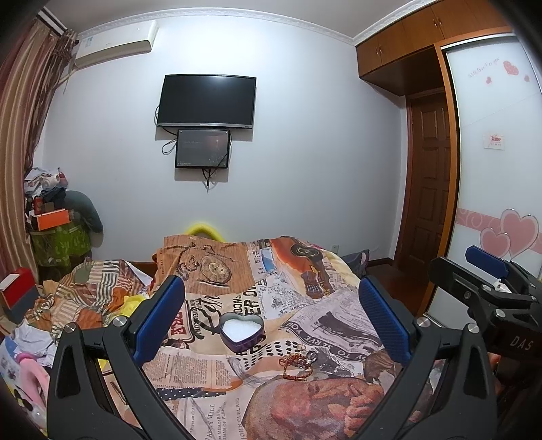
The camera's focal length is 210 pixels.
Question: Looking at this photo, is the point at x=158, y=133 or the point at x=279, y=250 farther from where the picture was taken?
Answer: The point at x=158, y=133

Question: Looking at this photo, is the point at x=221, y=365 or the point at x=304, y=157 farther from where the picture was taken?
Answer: The point at x=304, y=157

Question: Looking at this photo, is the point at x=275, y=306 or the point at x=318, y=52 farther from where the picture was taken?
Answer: The point at x=318, y=52

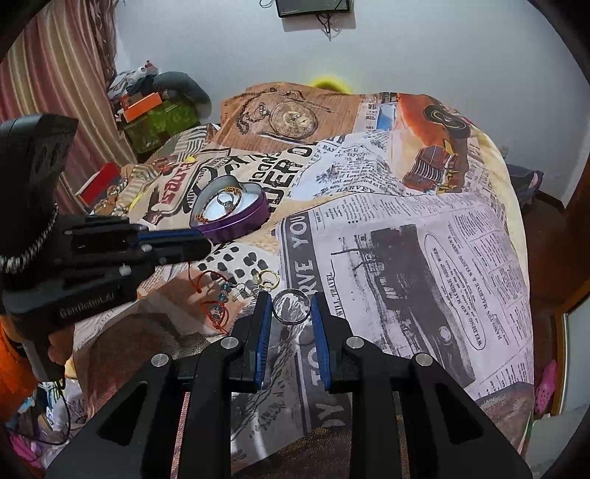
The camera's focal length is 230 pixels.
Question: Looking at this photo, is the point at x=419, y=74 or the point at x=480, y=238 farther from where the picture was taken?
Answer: The point at x=419, y=74

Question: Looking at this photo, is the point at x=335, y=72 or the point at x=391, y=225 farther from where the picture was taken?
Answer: The point at x=335, y=72

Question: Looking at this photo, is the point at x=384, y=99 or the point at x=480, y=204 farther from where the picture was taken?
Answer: The point at x=384, y=99

